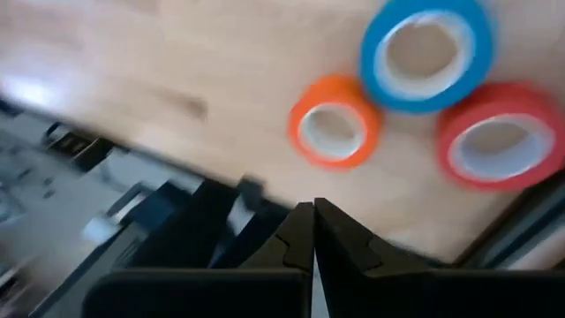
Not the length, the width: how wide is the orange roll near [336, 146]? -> ~2.3 inches
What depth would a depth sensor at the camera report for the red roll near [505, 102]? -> ~5.6 inches
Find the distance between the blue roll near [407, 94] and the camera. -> ~6.0 inches
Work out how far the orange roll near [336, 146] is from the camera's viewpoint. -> ~8.1 inches
